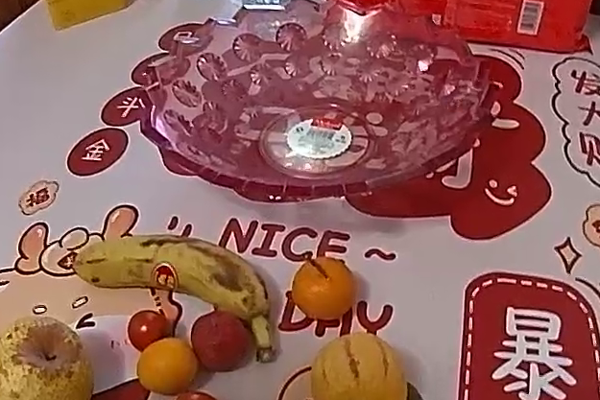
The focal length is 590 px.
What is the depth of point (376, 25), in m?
0.49
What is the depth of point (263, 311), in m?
0.35
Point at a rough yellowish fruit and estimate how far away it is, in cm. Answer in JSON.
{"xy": [36, 364], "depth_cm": 26.8}
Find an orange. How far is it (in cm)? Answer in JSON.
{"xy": [324, 285], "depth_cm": 34.1}
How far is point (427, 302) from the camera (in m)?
0.38
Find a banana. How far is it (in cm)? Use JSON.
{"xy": [175, 264], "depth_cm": 34.5}
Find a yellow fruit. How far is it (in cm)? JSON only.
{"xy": [356, 376], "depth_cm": 28.5}
